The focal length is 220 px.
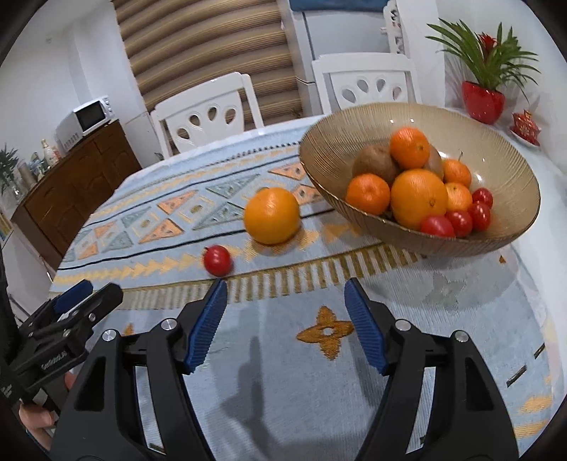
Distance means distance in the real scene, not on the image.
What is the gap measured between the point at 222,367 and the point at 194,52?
1918 mm

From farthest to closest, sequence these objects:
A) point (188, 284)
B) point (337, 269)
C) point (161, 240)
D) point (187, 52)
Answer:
point (187, 52)
point (161, 240)
point (188, 284)
point (337, 269)

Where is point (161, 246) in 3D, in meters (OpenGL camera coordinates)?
(-0.162, -0.025, -0.259)

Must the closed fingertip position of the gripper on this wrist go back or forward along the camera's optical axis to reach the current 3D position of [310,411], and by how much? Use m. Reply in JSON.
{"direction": "back", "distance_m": 0.024}

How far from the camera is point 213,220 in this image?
0.270 meters

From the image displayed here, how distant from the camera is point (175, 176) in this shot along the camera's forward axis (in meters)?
0.394

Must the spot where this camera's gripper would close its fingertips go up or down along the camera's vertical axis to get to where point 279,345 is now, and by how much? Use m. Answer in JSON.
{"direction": "down", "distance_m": 0.052}

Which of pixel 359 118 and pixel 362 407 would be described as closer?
pixel 362 407

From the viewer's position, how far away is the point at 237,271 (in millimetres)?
206

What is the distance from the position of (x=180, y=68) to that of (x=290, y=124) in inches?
59.46

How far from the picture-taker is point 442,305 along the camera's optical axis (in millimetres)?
131

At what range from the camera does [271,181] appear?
0.987 feet

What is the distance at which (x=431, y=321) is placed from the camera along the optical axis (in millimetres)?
126

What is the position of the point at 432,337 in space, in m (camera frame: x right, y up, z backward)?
(0.062, -0.046, -0.067)

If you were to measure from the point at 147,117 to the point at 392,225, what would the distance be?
2.096m

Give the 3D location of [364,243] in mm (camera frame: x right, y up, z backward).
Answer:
(75, -15, -195)

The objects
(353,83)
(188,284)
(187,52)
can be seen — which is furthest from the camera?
(187,52)

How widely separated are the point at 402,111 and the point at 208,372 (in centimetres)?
39.3

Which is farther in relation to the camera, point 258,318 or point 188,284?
point 188,284

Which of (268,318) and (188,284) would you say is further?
(188,284)

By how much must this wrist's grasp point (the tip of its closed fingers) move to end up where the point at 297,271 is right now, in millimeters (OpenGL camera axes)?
(11, -3, -62)

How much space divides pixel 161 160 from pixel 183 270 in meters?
1.993

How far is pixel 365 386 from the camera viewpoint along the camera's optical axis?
0.109 meters

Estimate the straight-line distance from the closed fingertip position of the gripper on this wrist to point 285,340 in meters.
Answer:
0.052

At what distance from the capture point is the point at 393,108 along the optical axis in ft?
0.864

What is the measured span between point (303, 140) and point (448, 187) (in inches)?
6.35

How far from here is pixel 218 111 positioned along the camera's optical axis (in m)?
0.632
